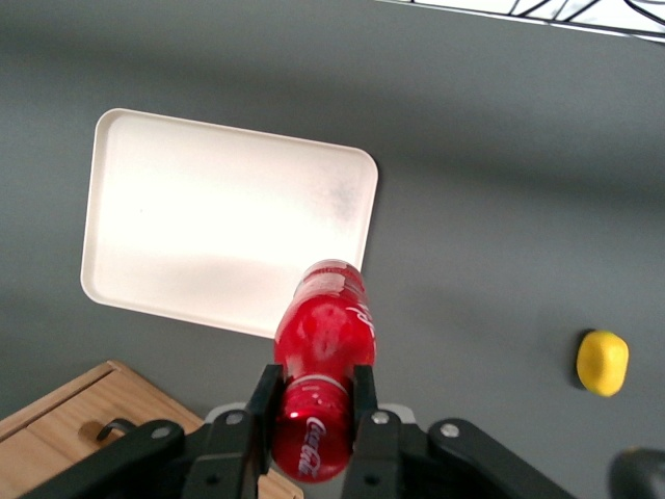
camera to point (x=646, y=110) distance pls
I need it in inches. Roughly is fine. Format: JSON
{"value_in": 19}
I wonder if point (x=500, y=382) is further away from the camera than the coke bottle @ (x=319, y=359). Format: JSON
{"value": true}
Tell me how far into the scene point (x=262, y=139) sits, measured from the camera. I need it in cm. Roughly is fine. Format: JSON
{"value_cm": 52}
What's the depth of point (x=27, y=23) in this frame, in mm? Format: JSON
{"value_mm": 526}
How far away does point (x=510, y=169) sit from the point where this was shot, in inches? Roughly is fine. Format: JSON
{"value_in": 20}
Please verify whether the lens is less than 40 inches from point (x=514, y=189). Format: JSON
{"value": true}
